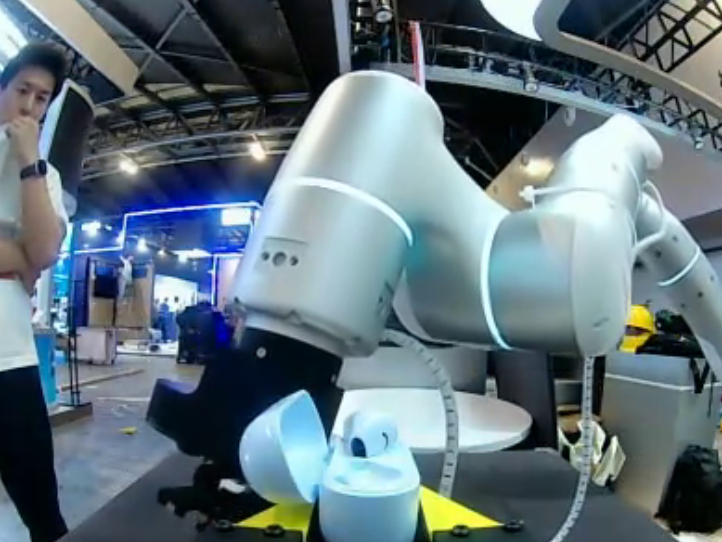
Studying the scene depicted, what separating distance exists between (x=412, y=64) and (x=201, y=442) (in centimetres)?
343.1

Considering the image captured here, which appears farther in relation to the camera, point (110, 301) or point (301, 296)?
point (110, 301)

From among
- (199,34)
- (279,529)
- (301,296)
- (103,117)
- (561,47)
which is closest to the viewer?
(279,529)

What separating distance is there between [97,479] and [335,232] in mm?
2248

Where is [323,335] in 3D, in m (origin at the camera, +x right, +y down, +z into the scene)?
(-0.019, 0.033, 0.198)

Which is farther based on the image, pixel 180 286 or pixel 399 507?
pixel 180 286

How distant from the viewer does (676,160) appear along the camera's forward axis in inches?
121.61

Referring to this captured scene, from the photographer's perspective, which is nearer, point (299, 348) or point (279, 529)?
point (279, 529)

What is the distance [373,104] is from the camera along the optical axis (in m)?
0.235

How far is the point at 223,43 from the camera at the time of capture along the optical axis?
4.172 meters

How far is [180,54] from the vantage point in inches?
171.90

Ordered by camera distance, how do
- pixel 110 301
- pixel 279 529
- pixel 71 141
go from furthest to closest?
pixel 110 301
pixel 71 141
pixel 279 529

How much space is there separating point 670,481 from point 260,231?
2.099 metres

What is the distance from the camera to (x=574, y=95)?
3.208 m

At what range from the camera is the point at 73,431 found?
2.232 meters

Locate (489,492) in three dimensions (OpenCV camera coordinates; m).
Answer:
(0.177, 0.295, 0.449)

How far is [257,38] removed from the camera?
414.0 cm

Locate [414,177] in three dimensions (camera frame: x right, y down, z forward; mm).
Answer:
(32, -58, 233)

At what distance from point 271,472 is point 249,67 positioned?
5722 mm

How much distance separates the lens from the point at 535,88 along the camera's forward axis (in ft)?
10.347

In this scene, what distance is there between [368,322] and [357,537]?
130 mm

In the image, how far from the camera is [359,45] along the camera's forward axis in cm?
300.9

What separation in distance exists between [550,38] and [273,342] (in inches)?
125.86
